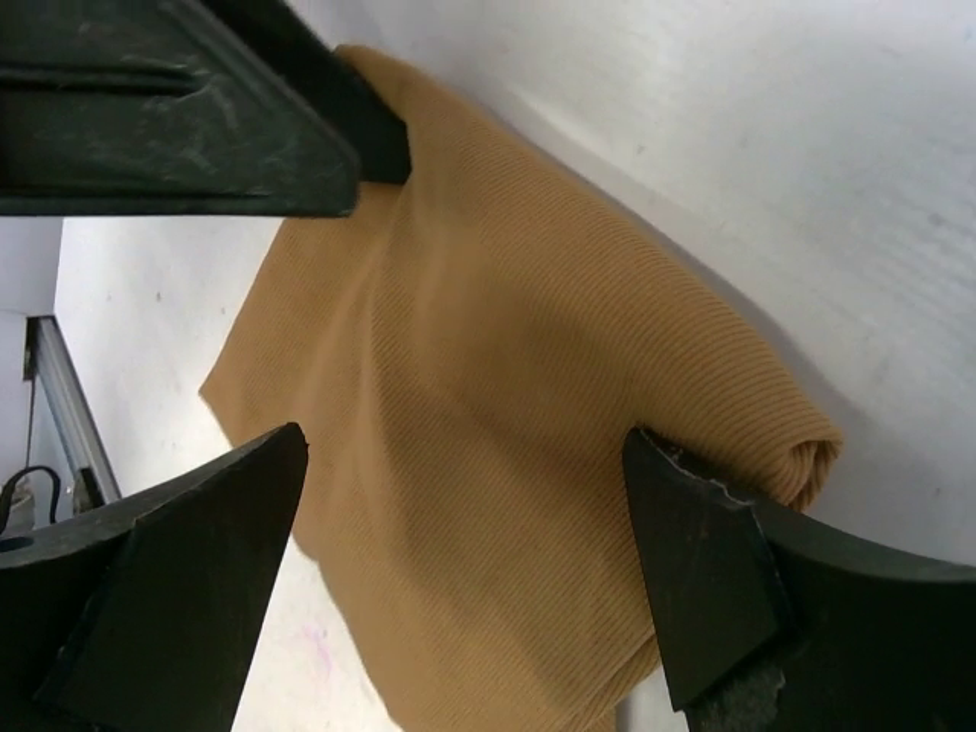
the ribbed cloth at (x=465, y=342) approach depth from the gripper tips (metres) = 0.037
